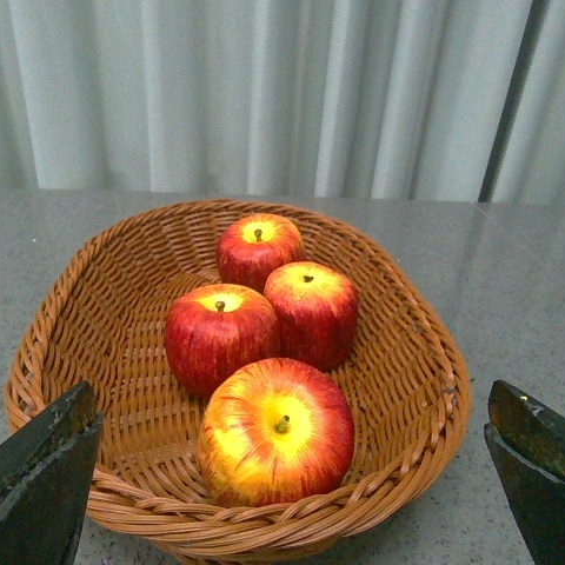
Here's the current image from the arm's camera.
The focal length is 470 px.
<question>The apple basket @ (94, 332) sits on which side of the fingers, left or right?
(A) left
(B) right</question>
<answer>(A)</answer>
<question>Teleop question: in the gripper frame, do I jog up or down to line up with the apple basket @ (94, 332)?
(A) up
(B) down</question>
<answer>(B)</answer>
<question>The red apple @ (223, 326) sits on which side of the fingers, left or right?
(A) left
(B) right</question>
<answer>(A)</answer>
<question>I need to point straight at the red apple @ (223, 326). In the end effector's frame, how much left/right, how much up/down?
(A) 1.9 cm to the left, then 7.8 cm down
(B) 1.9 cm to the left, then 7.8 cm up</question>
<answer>(A)</answer>
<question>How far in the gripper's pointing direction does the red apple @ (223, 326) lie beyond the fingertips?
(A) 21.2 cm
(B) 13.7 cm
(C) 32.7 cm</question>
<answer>(B)</answer>
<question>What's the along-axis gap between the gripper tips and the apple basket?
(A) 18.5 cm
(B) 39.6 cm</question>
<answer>(A)</answer>
